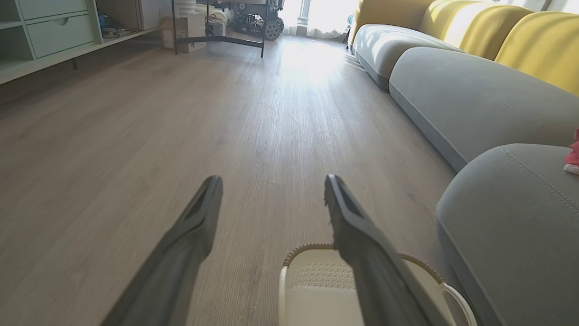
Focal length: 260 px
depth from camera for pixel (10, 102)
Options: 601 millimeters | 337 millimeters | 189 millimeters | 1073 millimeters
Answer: 1073 millimeters
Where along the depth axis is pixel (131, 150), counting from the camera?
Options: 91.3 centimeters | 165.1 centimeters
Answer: 91.3 centimeters
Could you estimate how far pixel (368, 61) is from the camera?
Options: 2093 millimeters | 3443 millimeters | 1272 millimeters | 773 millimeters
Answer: 2093 millimeters
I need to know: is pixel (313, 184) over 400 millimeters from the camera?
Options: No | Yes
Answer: Yes
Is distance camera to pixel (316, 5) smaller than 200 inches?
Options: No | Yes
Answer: Yes
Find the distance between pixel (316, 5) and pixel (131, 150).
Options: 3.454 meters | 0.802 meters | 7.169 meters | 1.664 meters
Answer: 3.454 meters
